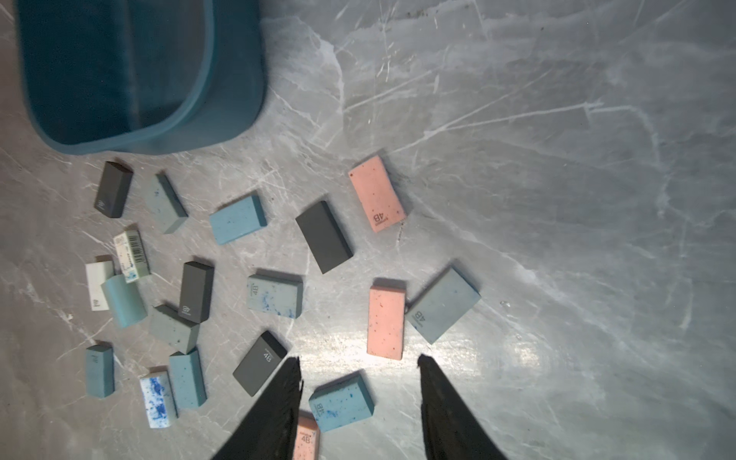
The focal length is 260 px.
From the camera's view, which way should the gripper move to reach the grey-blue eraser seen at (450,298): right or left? Right
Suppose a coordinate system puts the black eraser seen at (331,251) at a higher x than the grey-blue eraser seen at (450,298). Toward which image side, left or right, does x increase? Left
